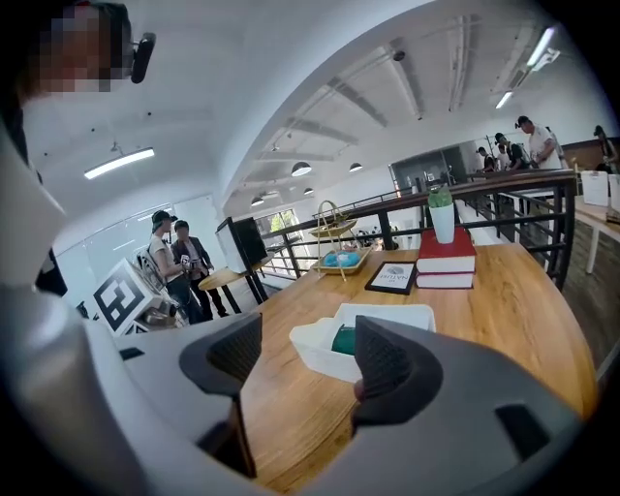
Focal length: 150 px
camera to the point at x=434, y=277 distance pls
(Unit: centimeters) Approx. 35 centimetres
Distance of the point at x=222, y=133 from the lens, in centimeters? Approx. 208 centimetres
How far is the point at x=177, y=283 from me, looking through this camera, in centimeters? Approx. 105 centimetres
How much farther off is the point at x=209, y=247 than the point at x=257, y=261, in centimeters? Approx. 151 centimetres
